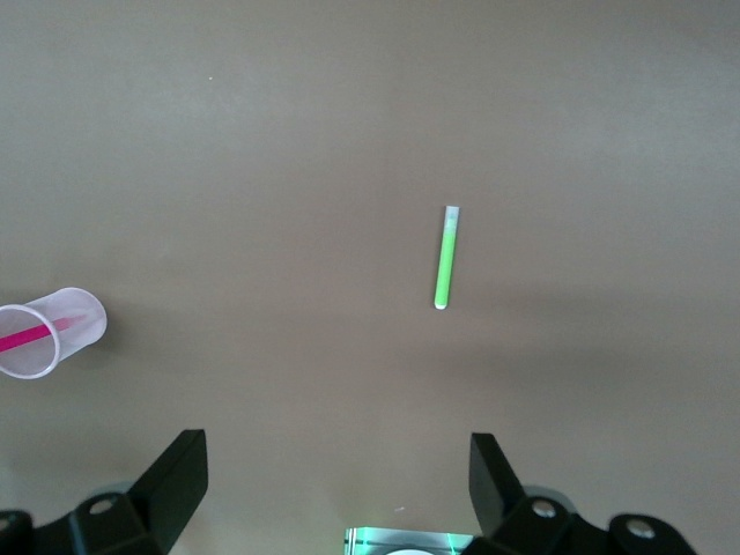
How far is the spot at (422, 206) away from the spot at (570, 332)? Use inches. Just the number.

10

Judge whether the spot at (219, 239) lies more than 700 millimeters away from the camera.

no

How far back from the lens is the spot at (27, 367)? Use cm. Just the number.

53

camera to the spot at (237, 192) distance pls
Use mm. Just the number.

554

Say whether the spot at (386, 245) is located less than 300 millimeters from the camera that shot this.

no

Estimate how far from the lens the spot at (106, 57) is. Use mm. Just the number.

521

